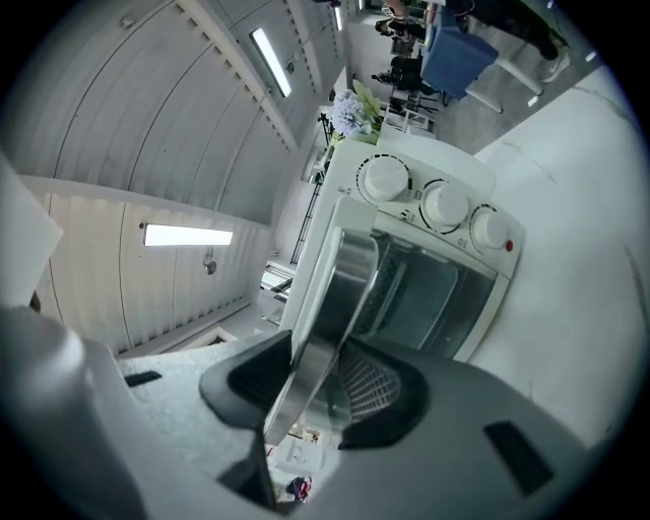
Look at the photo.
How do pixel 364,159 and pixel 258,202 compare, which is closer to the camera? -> pixel 364,159
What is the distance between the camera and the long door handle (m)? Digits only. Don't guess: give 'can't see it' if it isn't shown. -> 0.08
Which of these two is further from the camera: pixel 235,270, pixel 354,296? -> pixel 235,270
